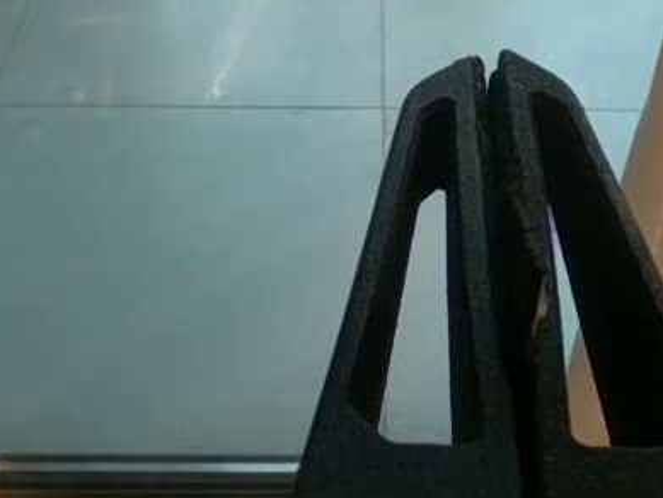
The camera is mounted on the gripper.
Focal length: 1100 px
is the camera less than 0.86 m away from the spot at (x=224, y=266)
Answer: No.
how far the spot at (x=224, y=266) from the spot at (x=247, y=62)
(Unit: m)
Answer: 0.38
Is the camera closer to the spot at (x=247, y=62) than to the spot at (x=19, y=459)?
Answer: No.
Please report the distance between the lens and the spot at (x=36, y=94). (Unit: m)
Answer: 1.62
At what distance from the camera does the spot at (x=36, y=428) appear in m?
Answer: 1.28
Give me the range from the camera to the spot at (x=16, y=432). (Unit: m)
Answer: 1.28
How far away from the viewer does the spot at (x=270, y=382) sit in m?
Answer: 1.31
